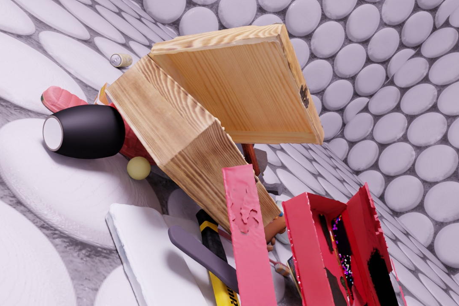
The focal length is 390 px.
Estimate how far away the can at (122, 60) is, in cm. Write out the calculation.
Edge pixels: (109, 60), (132, 60)
True size ≈ 6.8 cm
Size in the image = 132 − 109 = 23 px
Depth = focal length × true size / size in the image = 390 × 6.8 / 23 = 115.3 cm
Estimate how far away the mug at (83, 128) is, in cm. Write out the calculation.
Edge pixels: (42, 132), (125, 133)
True size ≈ 12.8 cm
Size in the image = √((125 − 42)² + (133 − 132)²) = 83 px
Depth = focal length × true size / size in the image = 390 × 12.8 / 83 = 60.1 cm
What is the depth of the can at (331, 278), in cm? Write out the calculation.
Edge pixels: (287, 264), (344, 284)
True size ≈ 11.9 cm
Size in the image = √((344 − 287)² + (284 − 264)²) = 60 px
Depth = focal length × true size / size in the image = 390 × 11.9 / 60 = 77.3 cm
